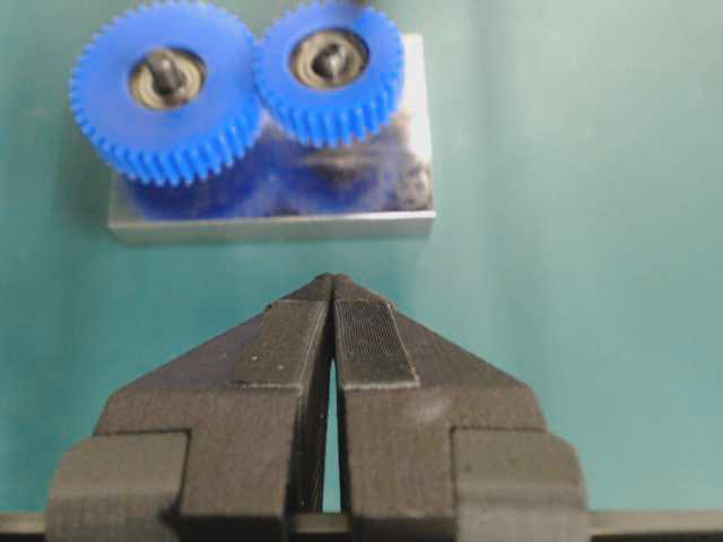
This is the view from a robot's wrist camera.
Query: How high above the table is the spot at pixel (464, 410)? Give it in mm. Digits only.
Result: 230
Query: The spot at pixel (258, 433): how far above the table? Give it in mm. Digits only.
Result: 232
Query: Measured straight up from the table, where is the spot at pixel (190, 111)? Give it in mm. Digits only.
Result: 61
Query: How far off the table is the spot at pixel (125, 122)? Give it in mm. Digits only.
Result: 61
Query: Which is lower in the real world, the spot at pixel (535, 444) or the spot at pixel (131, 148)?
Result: spot at pixel (131, 148)
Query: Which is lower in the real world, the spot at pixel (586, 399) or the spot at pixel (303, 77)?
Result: spot at pixel (586, 399)
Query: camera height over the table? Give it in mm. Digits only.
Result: 302
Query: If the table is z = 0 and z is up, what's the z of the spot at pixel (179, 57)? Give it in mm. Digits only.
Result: 57
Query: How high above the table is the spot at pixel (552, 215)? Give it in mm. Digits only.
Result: 0
